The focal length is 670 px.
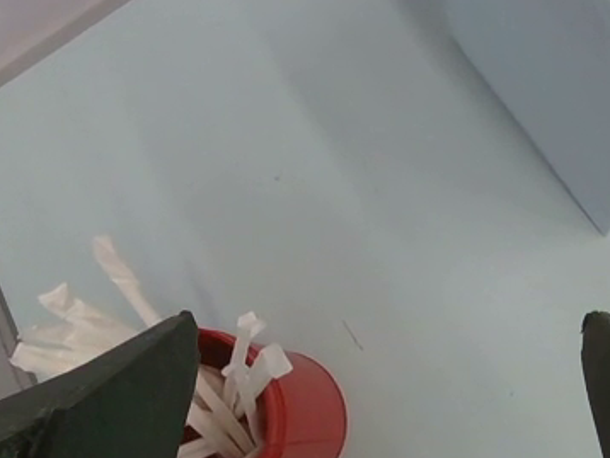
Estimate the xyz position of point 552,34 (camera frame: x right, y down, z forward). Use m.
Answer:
(0.118, -0.093, 0.307)

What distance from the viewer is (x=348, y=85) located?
0.551 m

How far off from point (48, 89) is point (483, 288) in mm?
433

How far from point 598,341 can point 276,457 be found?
0.250m

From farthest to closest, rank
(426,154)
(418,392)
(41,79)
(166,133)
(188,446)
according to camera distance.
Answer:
(41,79) > (166,133) > (426,154) > (418,392) > (188,446)

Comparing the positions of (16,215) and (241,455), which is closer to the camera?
(241,455)

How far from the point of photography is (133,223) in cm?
57.7

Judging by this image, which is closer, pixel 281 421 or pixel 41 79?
pixel 281 421

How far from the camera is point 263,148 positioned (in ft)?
1.835

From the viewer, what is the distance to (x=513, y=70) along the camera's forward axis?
0.413 metres

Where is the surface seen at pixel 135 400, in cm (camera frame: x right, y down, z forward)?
(-2.9, 3.0, 12.0)

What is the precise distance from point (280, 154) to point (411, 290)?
0.158 m

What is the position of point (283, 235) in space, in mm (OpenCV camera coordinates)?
(-15, 6, 533)

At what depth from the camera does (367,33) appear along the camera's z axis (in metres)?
0.560

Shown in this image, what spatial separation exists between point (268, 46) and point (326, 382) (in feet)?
0.962

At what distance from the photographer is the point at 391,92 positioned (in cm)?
53.8

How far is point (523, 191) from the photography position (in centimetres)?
48.2

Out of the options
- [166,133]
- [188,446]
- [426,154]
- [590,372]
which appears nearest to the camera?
[590,372]

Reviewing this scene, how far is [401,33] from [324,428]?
0.323m

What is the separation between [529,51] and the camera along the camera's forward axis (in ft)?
1.185

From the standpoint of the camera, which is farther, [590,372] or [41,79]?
[41,79]

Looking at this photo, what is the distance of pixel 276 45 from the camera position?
1.913 feet

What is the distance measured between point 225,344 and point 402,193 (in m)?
0.207
